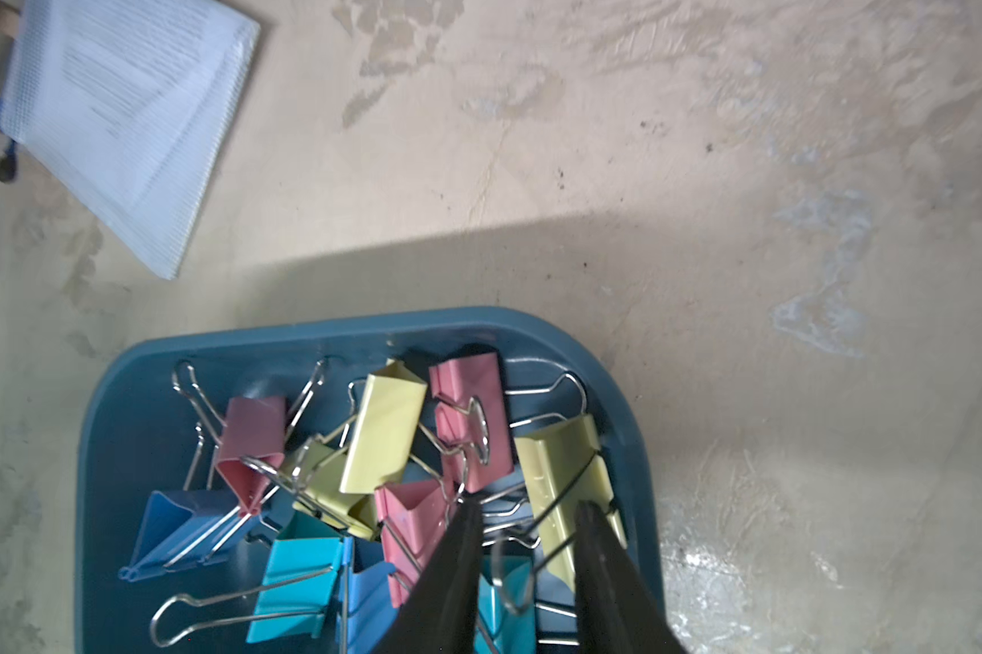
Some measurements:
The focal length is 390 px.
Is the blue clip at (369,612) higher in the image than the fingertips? no
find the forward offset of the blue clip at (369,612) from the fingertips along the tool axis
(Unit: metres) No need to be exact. 0.03 m
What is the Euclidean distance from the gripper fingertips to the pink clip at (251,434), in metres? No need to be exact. 0.17 m
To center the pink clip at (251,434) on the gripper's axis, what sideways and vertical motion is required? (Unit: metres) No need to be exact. 0.14 m left; 0.05 m down
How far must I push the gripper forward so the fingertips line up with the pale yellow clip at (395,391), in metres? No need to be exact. 0.07 m
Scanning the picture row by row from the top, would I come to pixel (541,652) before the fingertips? no
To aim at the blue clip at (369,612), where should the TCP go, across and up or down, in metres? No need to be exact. 0.07 m left; 0.10 m down
